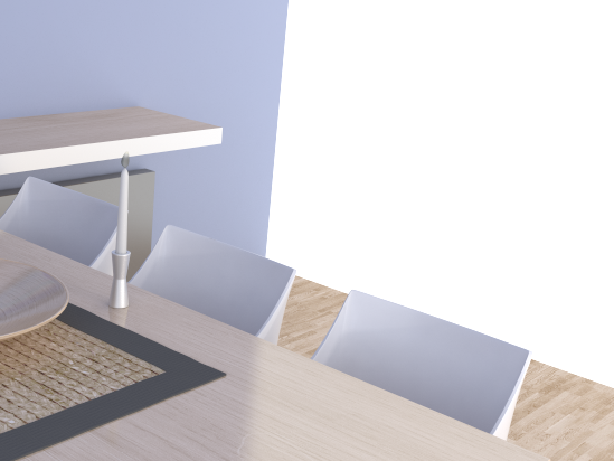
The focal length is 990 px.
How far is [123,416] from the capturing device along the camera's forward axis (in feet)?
5.53

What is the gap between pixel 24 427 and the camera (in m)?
1.61

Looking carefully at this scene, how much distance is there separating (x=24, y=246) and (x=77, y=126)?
1.00 meters

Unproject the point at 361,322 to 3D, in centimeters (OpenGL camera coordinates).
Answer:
(12, -20, -221)

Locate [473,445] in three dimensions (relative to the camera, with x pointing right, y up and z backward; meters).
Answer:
(0.28, -0.37, -1.72)

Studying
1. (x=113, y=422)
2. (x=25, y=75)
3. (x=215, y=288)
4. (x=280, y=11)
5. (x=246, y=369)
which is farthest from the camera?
(x=280, y=11)

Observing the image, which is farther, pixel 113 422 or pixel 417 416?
pixel 417 416

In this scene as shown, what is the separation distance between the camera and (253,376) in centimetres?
190

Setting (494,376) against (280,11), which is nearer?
(494,376)

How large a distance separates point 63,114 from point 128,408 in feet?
6.96

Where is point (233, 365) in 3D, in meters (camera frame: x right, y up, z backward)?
(-0.14, -0.26, -1.94)

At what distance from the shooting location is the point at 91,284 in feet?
7.49

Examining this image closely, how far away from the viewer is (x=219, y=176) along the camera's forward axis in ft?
14.5

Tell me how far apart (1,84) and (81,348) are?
1748mm

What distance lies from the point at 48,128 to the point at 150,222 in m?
0.78

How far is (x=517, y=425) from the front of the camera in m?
3.44

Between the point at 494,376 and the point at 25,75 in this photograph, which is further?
the point at 25,75

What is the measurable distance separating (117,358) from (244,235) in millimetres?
2760

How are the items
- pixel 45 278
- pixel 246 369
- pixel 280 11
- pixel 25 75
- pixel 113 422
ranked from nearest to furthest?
1. pixel 113 422
2. pixel 246 369
3. pixel 45 278
4. pixel 25 75
5. pixel 280 11

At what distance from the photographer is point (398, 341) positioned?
2.19 meters

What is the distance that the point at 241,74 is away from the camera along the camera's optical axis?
4.35 m

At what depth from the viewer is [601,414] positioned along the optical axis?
3.59 metres

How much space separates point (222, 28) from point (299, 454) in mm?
2863
